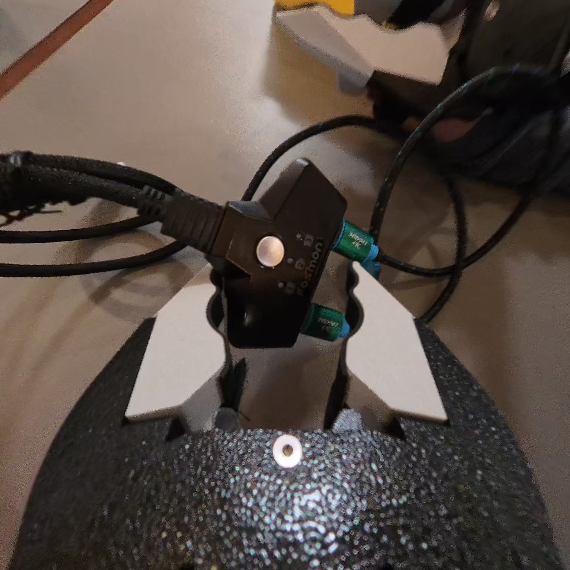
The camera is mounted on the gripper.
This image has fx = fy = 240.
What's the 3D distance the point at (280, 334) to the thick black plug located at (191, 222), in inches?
about 3 inches

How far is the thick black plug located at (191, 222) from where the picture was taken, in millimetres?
about 100 millimetres

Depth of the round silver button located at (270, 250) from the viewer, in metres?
about 0.11 metres

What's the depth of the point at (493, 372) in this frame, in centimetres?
about 18 centimetres

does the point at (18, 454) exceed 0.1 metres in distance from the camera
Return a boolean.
true

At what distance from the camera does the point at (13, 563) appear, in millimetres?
about 40 millimetres

